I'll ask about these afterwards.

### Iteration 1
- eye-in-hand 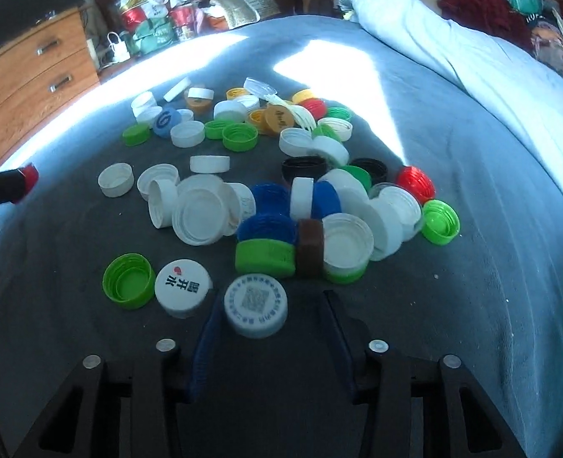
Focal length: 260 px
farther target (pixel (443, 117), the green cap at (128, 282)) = Pixel (443, 117)
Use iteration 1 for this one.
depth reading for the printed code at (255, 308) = 4.3 inches

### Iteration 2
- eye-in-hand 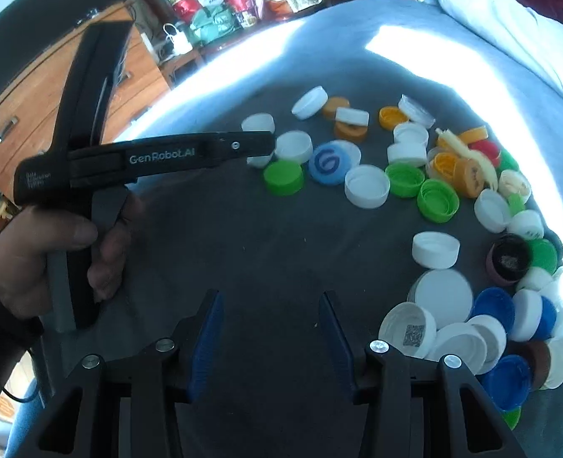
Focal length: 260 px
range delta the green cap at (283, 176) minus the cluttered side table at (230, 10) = -29.3 inches
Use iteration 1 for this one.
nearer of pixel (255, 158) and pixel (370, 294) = Pixel (370, 294)
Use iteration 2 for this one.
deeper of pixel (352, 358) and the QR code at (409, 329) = The QR code at (409, 329)
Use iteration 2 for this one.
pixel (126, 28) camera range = 3.7 inches
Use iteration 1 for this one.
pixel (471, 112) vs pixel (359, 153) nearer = Pixel (359, 153)
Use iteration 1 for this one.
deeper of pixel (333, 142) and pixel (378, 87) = Pixel (378, 87)
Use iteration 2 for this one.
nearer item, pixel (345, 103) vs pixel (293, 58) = Pixel (345, 103)
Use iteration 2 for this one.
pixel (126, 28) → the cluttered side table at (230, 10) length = 51.1 inches
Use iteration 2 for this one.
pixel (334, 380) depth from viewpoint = 4.4 inches
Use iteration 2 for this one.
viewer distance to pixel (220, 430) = 4.1 inches
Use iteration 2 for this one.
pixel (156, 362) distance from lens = 2.4 inches
